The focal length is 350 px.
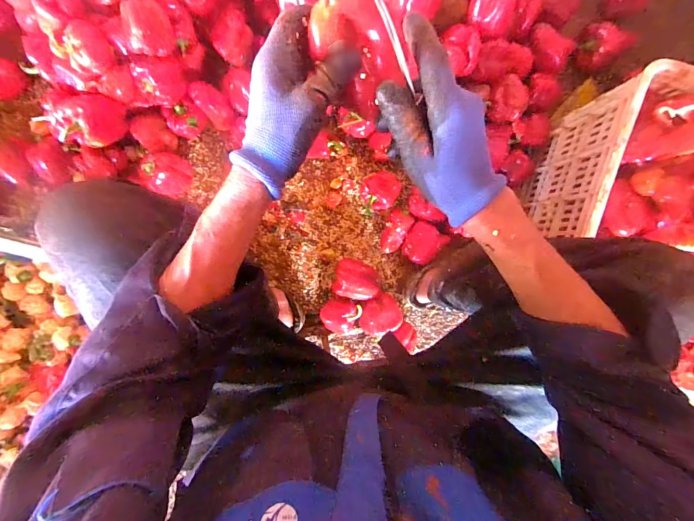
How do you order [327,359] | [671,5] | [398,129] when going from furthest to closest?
1. [671,5]
2. [327,359]
3. [398,129]

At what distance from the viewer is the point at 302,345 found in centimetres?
48.8

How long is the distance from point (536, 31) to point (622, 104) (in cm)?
30.6

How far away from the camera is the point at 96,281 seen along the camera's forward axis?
0.339 meters

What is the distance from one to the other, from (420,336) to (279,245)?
1.310ft

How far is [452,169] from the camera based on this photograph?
29.2cm

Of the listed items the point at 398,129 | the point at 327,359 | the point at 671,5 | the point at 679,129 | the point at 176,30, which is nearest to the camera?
the point at 398,129

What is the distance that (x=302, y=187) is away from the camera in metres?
0.805

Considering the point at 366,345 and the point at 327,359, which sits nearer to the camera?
the point at 327,359

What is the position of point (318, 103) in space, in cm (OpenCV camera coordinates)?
(-2.4, -13.2, 29.6)

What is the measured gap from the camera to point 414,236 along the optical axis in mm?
778

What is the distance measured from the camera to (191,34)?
0.664 m

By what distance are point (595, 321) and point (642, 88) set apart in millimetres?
440

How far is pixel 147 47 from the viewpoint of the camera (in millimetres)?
607

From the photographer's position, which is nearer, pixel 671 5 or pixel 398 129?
pixel 398 129

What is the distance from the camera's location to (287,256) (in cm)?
81.8

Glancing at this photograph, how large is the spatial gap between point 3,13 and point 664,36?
4.948 feet

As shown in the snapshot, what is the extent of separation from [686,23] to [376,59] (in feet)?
3.464

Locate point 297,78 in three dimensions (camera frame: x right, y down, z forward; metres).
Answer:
(-0.042, -0.157, 0.303)

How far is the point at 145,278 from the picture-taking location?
318 mm

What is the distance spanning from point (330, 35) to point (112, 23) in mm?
563

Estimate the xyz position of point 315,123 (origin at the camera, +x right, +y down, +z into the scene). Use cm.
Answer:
(-2.7, -12.0, 30.9)

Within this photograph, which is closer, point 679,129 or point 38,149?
point 679,129
